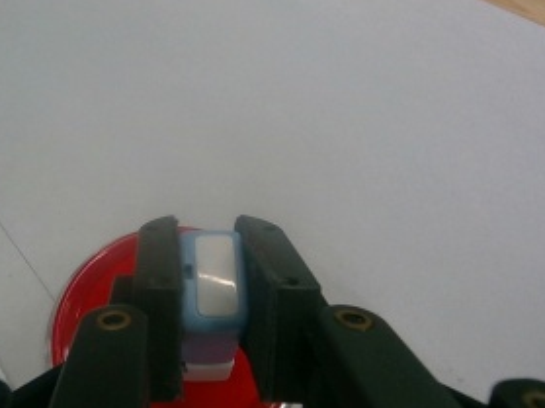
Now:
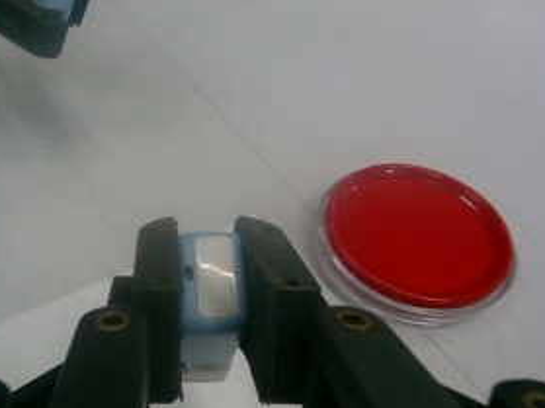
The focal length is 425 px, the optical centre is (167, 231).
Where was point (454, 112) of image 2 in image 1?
[251, 126]
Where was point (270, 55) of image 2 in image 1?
[36, 67]
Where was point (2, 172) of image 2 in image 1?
out of view
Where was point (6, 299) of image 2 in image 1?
out of view
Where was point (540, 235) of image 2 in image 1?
[340, 296]
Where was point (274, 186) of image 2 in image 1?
[14, 271]
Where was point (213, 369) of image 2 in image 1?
moved
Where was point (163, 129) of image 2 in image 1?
out of view
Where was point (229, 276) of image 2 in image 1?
moved
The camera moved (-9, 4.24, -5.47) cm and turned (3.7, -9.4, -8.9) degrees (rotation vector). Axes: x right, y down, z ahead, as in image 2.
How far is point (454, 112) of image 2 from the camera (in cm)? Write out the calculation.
Match in image 1: (251, 126)
Lens distortion: small
Corrected for the turn = (251, 126) rotated by (-3.7, 9.4, 8.9) degrees = (339, 170)
Disparity in x = 339 - 454 = -115 px
Pixels from centre = 339 - 167 = 172 px
Depth = (focal length * move right - pixels from centre * move ahead) / disparity = (425 * (-9) - 172 * (-5.47)) / (-115) = (-3825 - (-940.84)) / (-115) = -2884.16 / (-115) = 25.1 cm
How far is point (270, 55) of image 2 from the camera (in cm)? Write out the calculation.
Match in image 1: (36, 67)
Lens distortion: small
Corrected for the turn = (36, 67) rotated by (-3.7, 9.4, 8.9) degrees = (134, 90)
Disparity in x = 134 - 270 = -136 px
Pixels from centre = 134 - 167 = -33 px
Depth = (focal length * move right - pixels from centre * move ahead) / disparity = (425 * (-9) - (-33) * (-5.47)) / (-136) = (-3825 - 180.51) / (-136) = -4005.51 / (-136) = 29.5 cm
